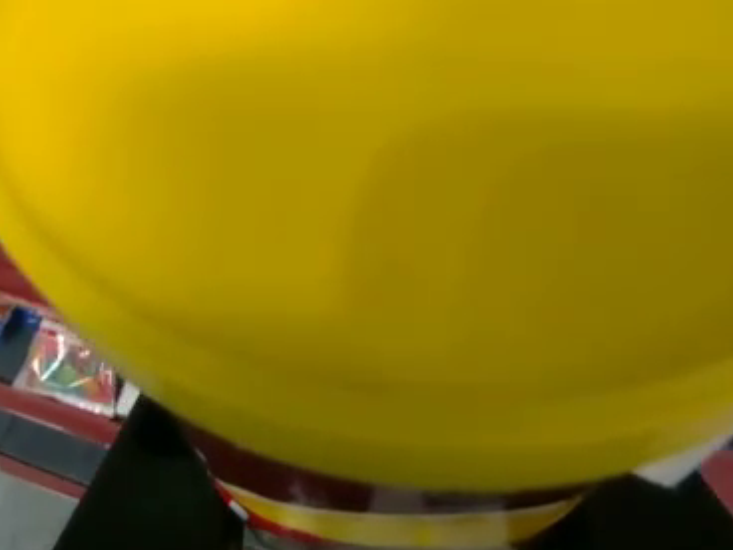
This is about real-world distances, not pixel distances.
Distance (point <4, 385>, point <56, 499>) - 481 mm
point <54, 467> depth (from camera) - 1065 mm
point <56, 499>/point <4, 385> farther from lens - Point <56, 499>
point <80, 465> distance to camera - 1065 mm
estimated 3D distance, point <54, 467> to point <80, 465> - 45 mm
